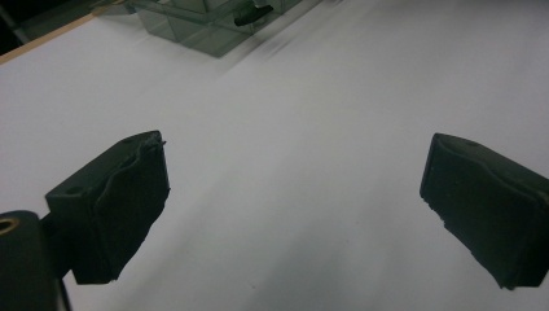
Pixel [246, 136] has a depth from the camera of 18.9 cm.
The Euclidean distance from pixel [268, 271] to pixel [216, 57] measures 20.5 cm.
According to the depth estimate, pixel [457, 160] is 7.7 cm from the camera.
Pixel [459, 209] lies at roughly 7.9 cm from the camera.
